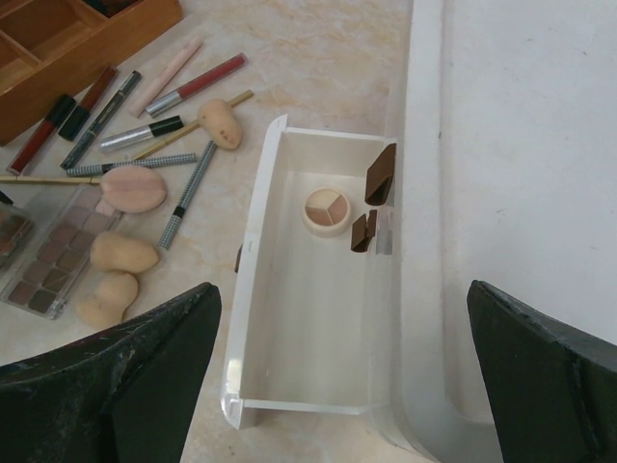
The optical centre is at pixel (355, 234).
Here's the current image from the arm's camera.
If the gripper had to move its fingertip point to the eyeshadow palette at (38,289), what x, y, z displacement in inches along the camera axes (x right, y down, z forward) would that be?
(-11.4, 1.2, 9.2)

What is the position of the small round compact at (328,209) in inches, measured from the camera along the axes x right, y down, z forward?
(-1.1, -1.0, 16.3)

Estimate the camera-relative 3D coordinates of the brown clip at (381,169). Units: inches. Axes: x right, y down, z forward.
(0.6, -1.4, 8.8)

